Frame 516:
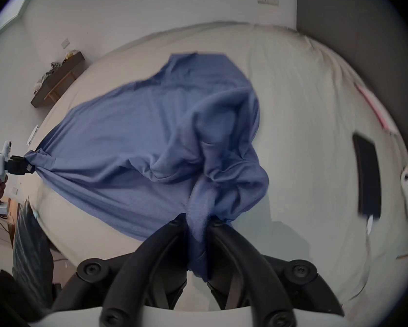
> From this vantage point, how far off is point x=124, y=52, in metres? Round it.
0.66 metres
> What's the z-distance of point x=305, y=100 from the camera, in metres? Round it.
0.21 metres
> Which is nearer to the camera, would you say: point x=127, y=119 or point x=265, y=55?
point x=127, y=119
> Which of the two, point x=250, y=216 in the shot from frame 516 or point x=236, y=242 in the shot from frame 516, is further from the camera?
point x=250, y=216 in the shot from frame 516
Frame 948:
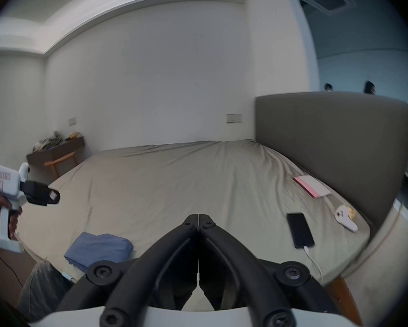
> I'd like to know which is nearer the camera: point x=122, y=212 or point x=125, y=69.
point x=122, y=212
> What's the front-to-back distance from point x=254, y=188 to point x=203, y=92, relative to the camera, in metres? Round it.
0.69 metres
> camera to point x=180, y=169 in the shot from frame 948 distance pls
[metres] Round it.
0.91 metres
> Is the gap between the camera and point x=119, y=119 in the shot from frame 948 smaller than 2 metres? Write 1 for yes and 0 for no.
1
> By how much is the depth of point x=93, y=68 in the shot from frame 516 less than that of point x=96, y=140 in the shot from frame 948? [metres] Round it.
0.72 metres
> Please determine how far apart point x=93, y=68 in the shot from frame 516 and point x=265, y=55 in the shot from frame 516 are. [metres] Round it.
1.30 metres
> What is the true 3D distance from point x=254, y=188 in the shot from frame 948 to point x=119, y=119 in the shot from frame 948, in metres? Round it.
1.58 metres
